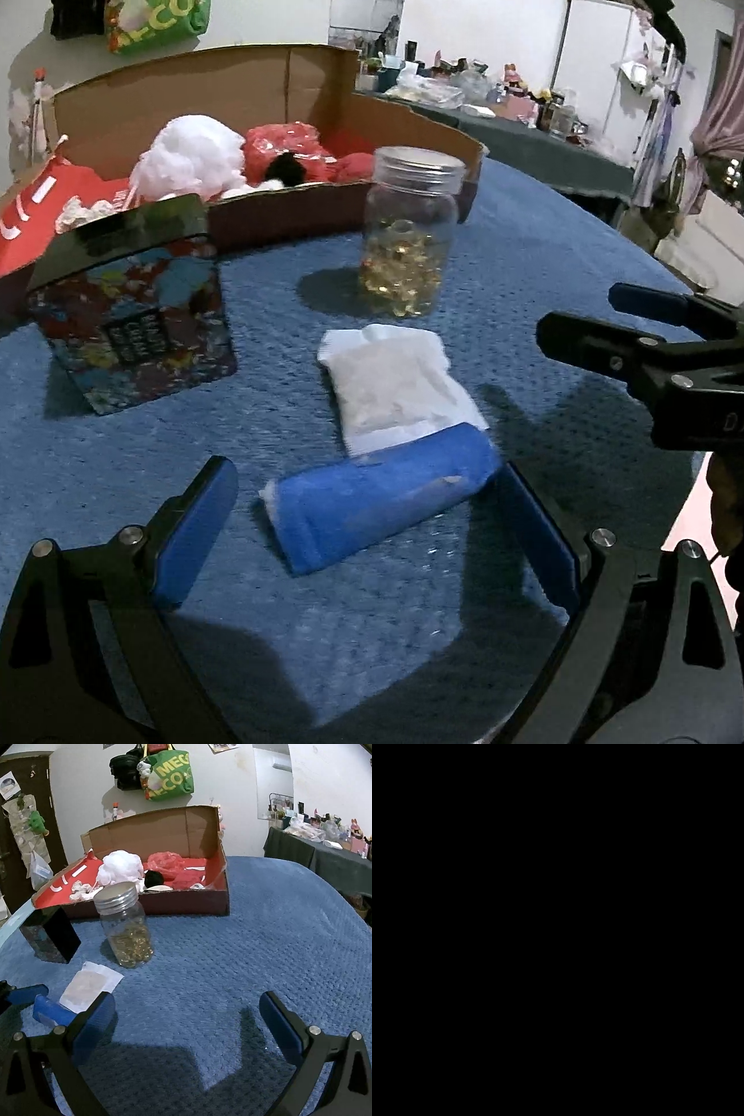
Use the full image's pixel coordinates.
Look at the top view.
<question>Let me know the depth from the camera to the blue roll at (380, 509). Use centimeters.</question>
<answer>9.4 cm.</answer>
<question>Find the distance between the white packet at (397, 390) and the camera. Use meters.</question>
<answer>0.132 m.</answer>
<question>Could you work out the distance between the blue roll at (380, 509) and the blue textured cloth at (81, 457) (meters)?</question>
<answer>0.112 m.</answer>
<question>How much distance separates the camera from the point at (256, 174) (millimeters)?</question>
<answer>253 mm.</answer>
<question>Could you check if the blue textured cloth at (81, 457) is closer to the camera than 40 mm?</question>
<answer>No.</answer>
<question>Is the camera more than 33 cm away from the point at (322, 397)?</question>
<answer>No.</answer>
